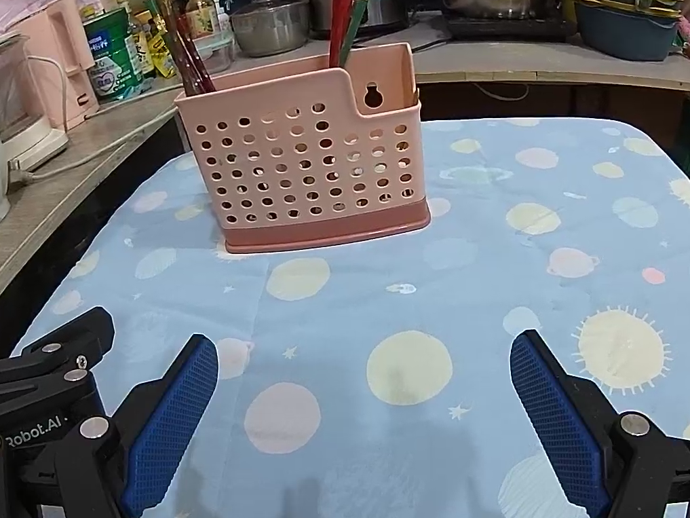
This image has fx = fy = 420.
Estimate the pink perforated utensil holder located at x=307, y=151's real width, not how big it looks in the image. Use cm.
Probably around 17.9 cm.
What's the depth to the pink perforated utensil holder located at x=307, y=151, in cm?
The camera is 31.1 cm from the pink perforated utensil holder located at x=307, y=151.
